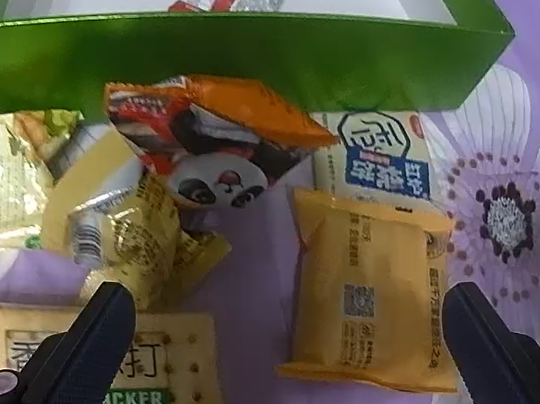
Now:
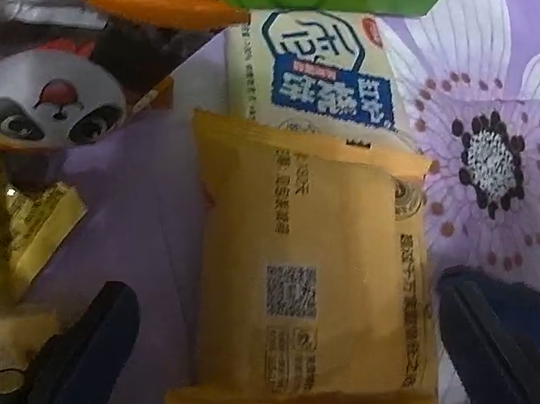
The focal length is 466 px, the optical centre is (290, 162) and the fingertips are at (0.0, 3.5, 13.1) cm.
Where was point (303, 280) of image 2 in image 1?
[366, 295]
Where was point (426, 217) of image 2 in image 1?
[452, 260]
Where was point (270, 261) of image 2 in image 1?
[345, 282]
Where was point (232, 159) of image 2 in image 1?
[321, 219]
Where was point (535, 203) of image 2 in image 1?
out of view
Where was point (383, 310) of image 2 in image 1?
[417, 317]
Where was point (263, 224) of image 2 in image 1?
[341, 259]
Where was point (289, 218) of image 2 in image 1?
[358, 256]
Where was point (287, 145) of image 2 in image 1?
[356, 210]
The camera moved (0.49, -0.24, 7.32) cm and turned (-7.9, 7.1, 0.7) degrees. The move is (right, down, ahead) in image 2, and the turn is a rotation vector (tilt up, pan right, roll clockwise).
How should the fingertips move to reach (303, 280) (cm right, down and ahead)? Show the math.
In image 1: (366, 295)
Lens distortion: too large to triangulate
Depth ≈ 11.5 cm
Right of the camera = (x - centre x) · depth / focal length = (303 - 290) · 11.5 / 466 = 0.3 cm
Down from the camera = (y - centre y) · depth / focal length = (280 - 162) · 11.5 / 466 = 2.9 cm
From the fingertips = (right, down, depth) - fingertips = (0.3, 2.9, 11.5) - (0.0, 3.5, 13.1) = (0.3, -0.6, -1.6) cm
Between the fingers? yes
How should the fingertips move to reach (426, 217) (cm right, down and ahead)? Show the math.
In image 1: (452, 260)
Lens distortion: too large to triangulate
Depth ≈ 17.2 cm
Right of the camera ≈ 5.2 cm
Down from the camera ≈ 2.1 cm
From the fingertips = (right, down, depth) - fingertips = (5.2, 2.1, 17.2) - (0.0, 3.5, 13.1) = (5.2, -1.4, 4.1) cm
Between the fingers? no
